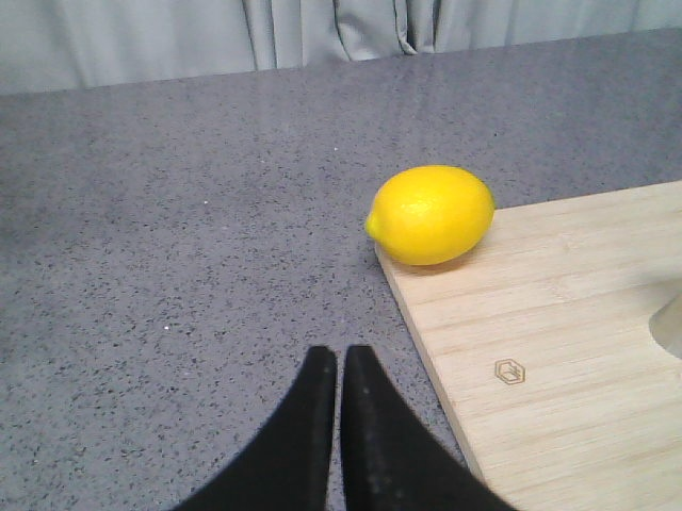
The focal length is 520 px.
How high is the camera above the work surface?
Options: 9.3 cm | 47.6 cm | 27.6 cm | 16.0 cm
27.6 cm
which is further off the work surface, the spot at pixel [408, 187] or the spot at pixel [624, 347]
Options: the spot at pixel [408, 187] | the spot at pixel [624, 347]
the spot at pixel [408, 187]
